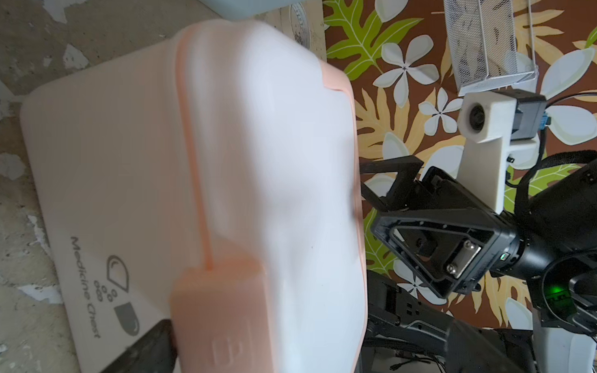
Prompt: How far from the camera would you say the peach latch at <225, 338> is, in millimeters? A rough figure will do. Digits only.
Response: 94

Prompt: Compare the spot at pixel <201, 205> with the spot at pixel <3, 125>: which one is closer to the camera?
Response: spot at pixel <201, 205>

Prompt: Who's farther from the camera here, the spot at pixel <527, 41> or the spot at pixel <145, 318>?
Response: spot at pixel <527, 41>

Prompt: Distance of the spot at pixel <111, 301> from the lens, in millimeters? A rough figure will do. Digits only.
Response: 145

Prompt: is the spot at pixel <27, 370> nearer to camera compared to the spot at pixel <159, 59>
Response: Nope.

